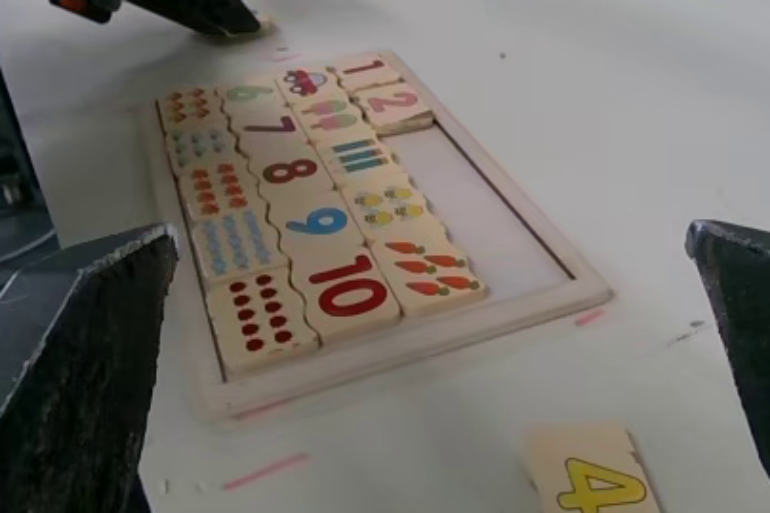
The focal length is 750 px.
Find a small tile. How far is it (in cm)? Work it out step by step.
Pixel: (237, 243)
Edges: (197, 255), (274, 234)
Size in the image = √((274 − 197)² + (255 − 234)²) = 80 px
Actual size ≈ 2.8 cm
Depth = focal length × actual size / size in the image = 750 × 2.8 / 80 = 26.2 cm
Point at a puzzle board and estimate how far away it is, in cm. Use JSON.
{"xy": [435, 212], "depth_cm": 27.0}
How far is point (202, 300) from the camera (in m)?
0.241
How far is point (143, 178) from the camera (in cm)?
30.6
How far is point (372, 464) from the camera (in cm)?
19.1
